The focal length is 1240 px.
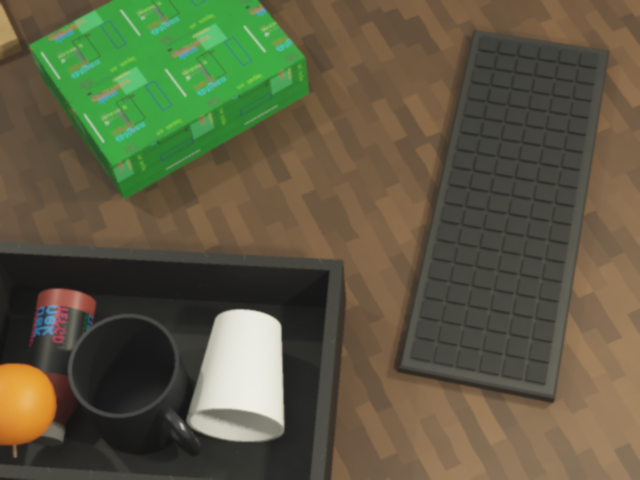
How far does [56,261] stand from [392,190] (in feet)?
1.004

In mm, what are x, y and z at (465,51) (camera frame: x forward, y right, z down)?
(1192, 140, -182)

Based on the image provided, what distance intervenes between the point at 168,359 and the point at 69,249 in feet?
0.403

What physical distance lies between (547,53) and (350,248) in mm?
271

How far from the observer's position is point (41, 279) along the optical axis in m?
1.066

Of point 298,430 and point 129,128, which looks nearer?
point 298,430

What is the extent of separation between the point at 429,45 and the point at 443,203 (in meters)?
0.186

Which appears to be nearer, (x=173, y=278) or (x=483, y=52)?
(x=173, y=278)

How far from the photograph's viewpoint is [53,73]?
1.133 meters

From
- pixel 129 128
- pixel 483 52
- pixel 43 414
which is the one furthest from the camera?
pixel 483 52

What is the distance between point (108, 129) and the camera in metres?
1.100

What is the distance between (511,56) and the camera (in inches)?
46.02

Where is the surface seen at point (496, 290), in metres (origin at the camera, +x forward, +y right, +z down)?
(1.052, 0.150, 0.043)

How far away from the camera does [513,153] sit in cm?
111.4

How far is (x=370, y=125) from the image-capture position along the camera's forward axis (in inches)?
45.55

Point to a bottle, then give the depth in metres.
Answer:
[56,349], 1.006 metres

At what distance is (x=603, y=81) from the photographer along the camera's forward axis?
3.774 feet

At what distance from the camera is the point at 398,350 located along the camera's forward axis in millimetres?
1047

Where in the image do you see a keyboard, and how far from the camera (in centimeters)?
(508, 218), 108.6 centimeters
